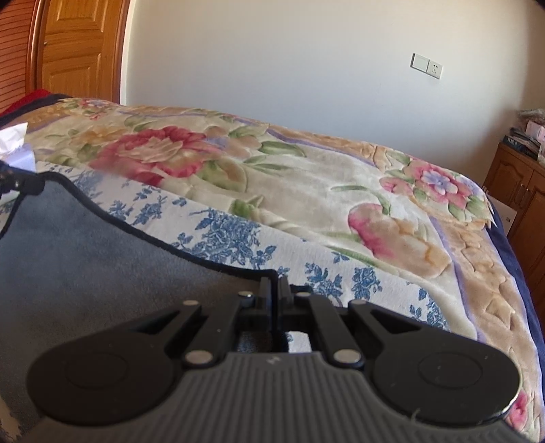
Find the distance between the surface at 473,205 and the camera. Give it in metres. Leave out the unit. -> 0.432
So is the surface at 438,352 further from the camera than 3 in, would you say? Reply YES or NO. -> NO
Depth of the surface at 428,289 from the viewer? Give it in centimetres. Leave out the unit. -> 21.1
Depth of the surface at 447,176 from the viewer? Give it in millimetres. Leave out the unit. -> 500
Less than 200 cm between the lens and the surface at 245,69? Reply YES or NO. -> YES
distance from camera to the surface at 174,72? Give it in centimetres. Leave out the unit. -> 125.1
